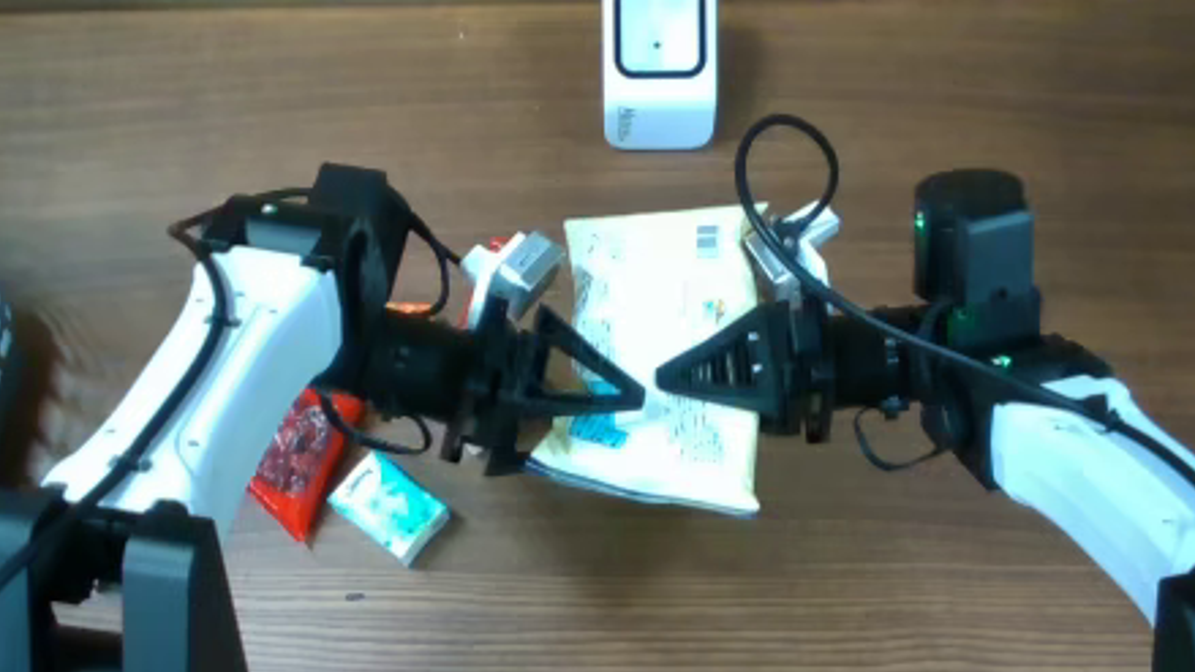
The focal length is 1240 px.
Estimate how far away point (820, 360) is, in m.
0.687
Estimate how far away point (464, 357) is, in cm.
69.1
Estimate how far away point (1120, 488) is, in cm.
53.6
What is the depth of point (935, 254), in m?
0.684
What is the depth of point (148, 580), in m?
0.451
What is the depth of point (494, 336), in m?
0.704
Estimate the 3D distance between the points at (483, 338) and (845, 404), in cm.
21.6
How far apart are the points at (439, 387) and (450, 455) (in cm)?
6.1
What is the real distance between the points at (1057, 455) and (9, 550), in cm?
45.1
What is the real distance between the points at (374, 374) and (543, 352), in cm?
9.4
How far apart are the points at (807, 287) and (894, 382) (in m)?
0.075
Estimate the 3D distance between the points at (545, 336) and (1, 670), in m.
0.327
